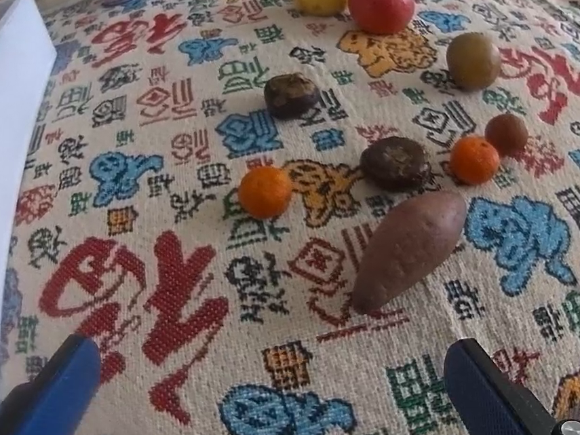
the orange located at (265, 192) width = 3.2 cm
